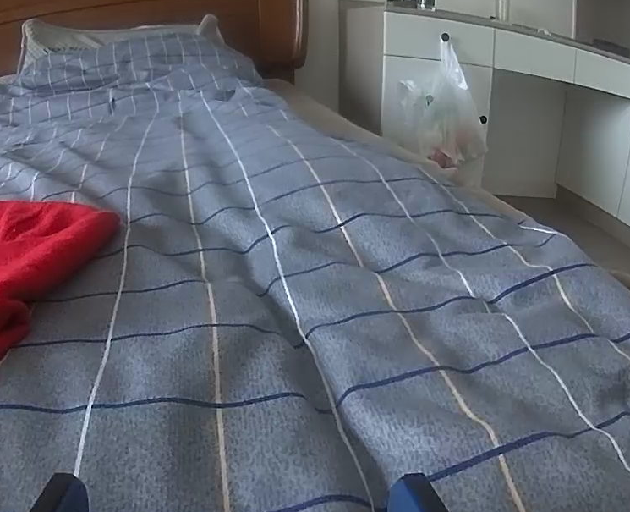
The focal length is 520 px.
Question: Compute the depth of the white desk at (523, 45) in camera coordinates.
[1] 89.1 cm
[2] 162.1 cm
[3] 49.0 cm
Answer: 2

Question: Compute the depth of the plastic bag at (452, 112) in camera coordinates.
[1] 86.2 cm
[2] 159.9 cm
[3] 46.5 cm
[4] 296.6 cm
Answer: 2

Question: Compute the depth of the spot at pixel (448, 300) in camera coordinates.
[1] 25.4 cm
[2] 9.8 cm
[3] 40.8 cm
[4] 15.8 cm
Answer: 1

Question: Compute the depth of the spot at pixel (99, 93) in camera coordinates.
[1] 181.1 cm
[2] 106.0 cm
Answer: 2

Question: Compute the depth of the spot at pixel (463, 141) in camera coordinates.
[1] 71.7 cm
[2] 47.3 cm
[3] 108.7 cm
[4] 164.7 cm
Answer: 4

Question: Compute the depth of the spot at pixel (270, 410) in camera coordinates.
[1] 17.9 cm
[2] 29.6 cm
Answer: 1

